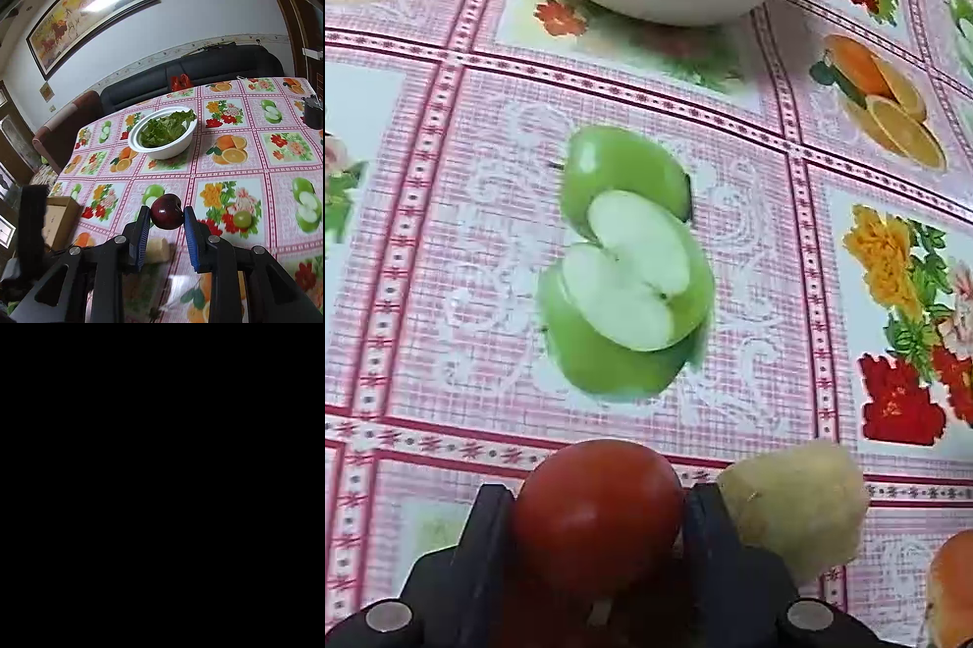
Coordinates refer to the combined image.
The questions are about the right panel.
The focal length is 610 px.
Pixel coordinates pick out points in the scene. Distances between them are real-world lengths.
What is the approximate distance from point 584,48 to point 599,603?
174 mm

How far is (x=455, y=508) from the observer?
0.12 meters

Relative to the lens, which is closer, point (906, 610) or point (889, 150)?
point (906, 610)

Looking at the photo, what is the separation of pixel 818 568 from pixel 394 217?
0.440 feet

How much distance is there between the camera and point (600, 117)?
18.3 centimetres

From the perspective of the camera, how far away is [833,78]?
24.9cm

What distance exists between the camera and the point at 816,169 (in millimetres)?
213

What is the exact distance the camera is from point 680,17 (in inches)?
8.07

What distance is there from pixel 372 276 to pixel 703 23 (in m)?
0.16

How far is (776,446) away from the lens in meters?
0.16

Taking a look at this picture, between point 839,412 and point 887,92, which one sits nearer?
point 839,412

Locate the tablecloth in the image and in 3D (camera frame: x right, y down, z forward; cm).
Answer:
(432, 252), at (-5.4, -1.8, 14.4)

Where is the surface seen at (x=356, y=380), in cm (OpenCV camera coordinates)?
(-6.5, 1.2, 12.4)

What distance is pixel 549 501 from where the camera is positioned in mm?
106

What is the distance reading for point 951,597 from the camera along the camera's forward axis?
159mm

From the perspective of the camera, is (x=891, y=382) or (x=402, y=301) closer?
(x=402, y=301)

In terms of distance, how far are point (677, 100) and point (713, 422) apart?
0.368ft

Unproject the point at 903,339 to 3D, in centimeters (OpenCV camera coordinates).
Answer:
(8.8, 0.5, 19.5)

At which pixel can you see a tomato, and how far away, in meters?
[596, 513], 0.105 meters
